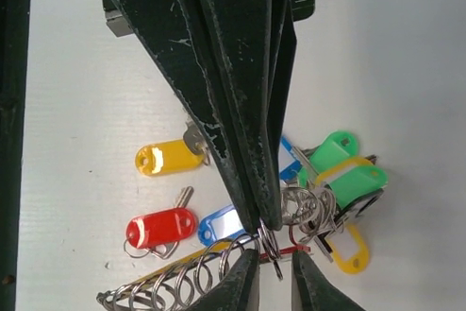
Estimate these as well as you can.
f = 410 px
- Approach-axis distance from fingertips to the red-tagged key @ [154, 230], please. Use centimeters. Answer in a sentence.
- Looking down the gripper's axis, the fingertips are behind the red-tagged key @ [154, 230] by 8.3 cm.
- Sideways distance, fingertips to the yellow-tagged key @ [165, 157] in centimeters? Answer in a sentence.
- Relative to the jaws, the side-to-side position of the yellow-tagged key @ [165, 157] is 7.6 cm to the left.
- By how much, and which way, is the red-tagged key @ [154, 230] off to the side of the gripper in centimeters? Answer in a sentence.
- For the fingers to line up with the red-tagged key @ [154, 230], the hand should shift 8.2 cm to the left.
- Robot, how far forward along the gripper's pointing direction is the yellow-tagged key @ [165, 157] from your fingertips in centimeters? Answer in a sentence.
- Depth-wise, along the approach, the yellow-tagged key @ [165, 157] lies in front of the fingers by 12.5 cm.
